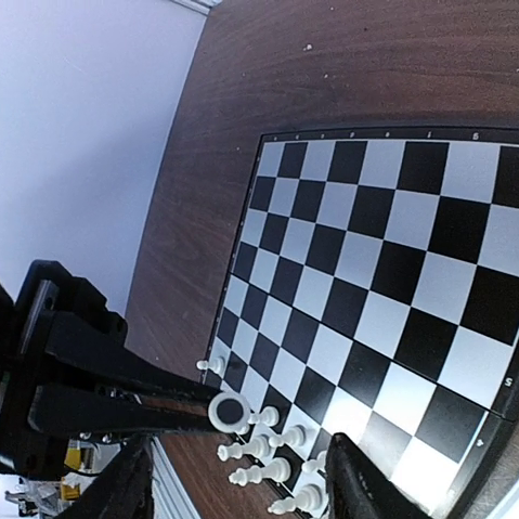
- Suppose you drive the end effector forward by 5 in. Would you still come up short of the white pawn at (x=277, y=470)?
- No.
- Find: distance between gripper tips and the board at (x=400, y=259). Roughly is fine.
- Looks like 6 in.
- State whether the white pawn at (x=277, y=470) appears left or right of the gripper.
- I'm going with right.
